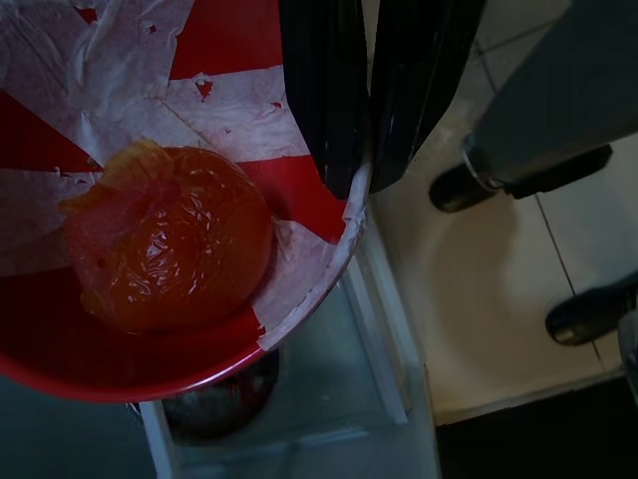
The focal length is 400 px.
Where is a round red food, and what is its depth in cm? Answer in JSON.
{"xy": [169, 239], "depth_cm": 11.7}
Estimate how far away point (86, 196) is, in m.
0.135
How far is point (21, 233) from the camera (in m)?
0.139
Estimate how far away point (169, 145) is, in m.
0.157
